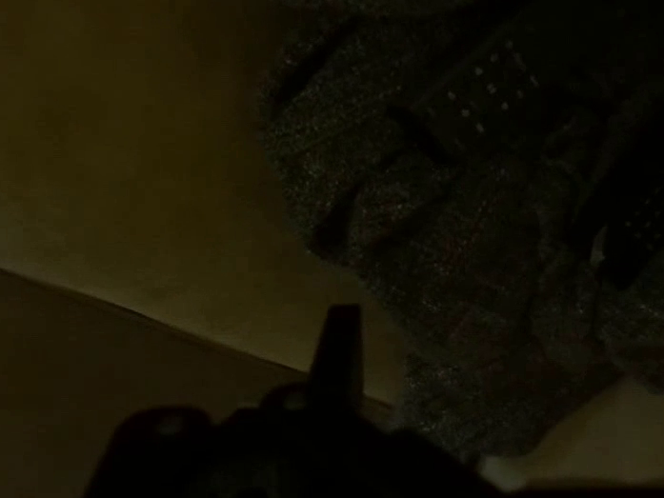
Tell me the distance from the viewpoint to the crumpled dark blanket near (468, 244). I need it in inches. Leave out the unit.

14.7

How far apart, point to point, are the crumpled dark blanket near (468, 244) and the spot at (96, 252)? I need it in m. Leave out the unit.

0.270

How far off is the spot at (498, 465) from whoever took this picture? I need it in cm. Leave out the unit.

57.2

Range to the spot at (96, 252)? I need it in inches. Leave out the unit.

20.0

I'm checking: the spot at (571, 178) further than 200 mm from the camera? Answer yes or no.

yes

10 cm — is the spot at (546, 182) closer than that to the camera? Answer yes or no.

no

